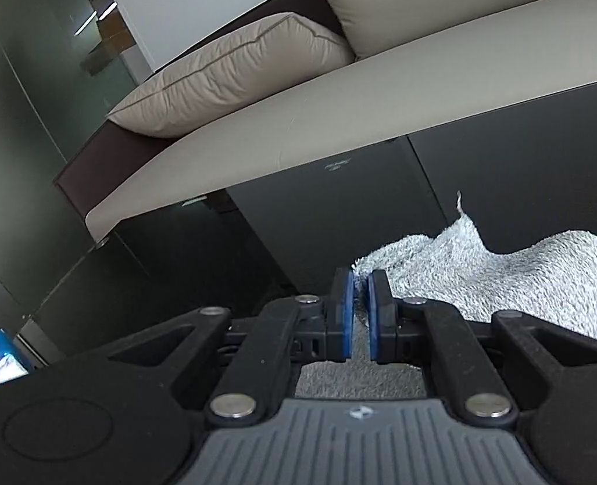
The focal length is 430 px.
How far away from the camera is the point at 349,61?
1295 mm

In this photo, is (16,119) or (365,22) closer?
(365,22)

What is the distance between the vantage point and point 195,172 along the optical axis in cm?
100.9

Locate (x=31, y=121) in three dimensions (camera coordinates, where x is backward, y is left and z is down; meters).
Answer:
(-2.710, 2.051, -0.803)

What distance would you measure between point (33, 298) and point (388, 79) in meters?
2.859

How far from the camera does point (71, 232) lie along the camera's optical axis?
9.655 ft

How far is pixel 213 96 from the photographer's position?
1367 millimetres

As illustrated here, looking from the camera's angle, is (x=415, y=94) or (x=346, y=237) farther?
(x=415, y=94)

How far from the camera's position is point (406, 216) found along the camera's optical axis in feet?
1.209

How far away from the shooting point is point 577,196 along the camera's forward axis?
263 mm

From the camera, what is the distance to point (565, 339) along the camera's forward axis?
0.072 meters

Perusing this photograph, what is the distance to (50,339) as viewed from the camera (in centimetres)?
62.4

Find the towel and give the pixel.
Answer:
(488, 277)

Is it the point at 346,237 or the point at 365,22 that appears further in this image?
the point at 365,22

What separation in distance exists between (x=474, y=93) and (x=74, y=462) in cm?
64.3

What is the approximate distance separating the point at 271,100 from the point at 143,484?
1290mm

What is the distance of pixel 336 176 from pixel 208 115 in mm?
1059

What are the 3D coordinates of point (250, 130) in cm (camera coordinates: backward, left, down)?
(-105.5, 12.5, -27.6)
